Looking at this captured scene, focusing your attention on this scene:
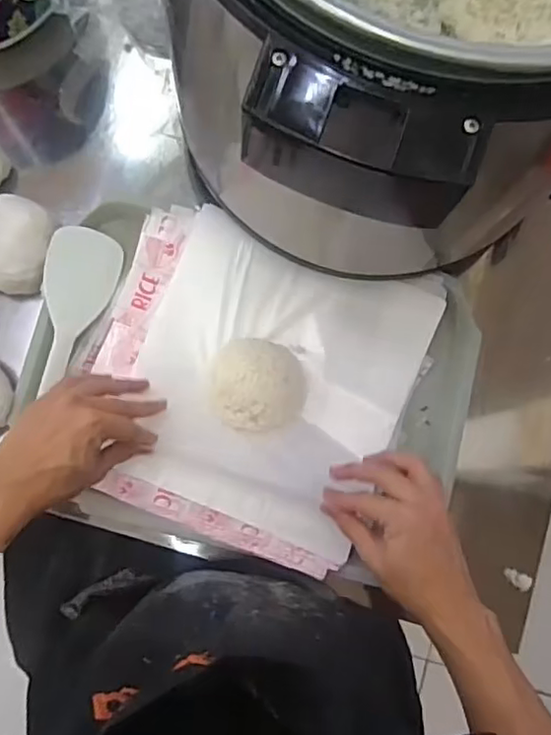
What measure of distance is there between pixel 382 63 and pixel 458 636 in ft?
1.229

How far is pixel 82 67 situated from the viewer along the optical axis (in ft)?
2.201

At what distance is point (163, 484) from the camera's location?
570 millimetres

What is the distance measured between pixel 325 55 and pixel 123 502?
0.410 m

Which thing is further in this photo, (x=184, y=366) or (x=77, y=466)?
(x=184, y=366)

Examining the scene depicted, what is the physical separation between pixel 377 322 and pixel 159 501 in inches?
10.62

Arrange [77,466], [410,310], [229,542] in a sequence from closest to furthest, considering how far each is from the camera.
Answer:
[77,466]
[229,542]
[410,310]

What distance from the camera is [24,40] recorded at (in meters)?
0.606

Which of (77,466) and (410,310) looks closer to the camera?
(77,466)

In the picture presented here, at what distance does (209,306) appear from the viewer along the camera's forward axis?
590 millimetres

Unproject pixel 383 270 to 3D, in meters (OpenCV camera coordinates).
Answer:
(0.104, -0.093, 0.600)

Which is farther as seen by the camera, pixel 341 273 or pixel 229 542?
pixel 341 273

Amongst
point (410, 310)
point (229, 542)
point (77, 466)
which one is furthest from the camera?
point (410, 310)

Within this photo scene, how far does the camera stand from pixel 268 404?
0.550 metres

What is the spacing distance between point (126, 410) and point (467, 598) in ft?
1.013

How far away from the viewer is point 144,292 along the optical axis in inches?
23.30

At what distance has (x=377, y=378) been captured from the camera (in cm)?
59.1

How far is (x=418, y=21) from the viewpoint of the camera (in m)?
0.536

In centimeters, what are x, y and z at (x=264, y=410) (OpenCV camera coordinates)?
(-1.1, 3.9, 55.1)

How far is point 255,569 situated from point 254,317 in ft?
0.803

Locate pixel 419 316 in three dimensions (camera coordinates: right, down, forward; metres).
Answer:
(0.139, -0.048, 0.601)

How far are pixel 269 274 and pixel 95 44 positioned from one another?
12.16 inches

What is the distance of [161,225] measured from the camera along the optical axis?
60.3 cm
